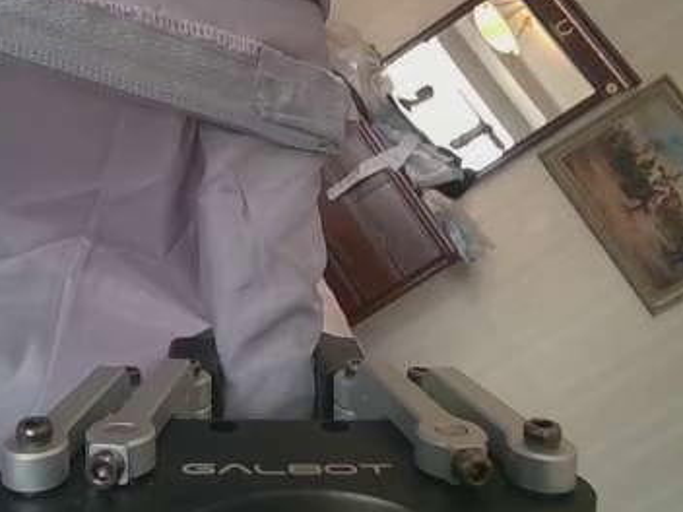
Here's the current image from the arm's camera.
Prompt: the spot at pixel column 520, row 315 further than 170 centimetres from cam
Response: Yep

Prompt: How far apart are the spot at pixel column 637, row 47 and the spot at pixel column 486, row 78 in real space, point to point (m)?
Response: Estimated: 0.634 metres.

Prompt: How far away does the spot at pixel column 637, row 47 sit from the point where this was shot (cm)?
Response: Maybe 339.7 centimetres.

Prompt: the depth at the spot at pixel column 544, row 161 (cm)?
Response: The spot at pixel column 544, row 161 sits about 344.4 centimetres away.

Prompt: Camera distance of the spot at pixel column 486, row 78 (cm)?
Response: It's roughly 345.1 centimetres from the lens.

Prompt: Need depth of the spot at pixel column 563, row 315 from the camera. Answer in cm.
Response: Depth: 344.4 centimetres.

